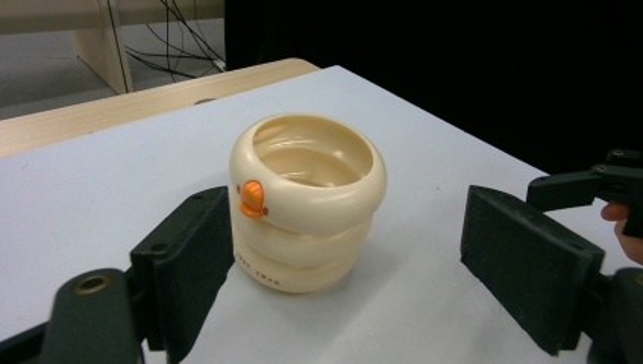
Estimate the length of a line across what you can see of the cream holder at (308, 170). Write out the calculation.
Physical size ≈ 12.5 cm
Opposite edges: (307, 114), (307, 290)
Apparent size = 290 - 114 = 176 px
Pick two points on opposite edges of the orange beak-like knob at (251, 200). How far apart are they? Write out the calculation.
Physical size ≈ 2.1 cm
Opposite edges: (251, 181), (251, 217)
Apparent size = 217 - 181 = 36 px
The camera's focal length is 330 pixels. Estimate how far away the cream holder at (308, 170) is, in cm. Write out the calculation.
Distance = focal length × physical size / apparent size = 330 × 12.5 / 176 = 23.4 cm
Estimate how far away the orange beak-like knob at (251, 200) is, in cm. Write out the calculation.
Distance = focal length × physical size / apparent size = 330 × 2.1 / 36 = 19.2 cm
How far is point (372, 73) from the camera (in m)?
1.077
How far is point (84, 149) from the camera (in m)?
0.312
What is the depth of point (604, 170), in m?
0.203
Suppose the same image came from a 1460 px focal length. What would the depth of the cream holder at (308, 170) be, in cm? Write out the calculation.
Distance = focal length × physical size / apparent size = 1460 × 12.5 / 176 = 103.7 cm
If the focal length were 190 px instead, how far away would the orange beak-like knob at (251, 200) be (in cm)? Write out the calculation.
Distance = focal length × physical size / apparent size = 190 × 2.1 / 36 = 11.1 cm
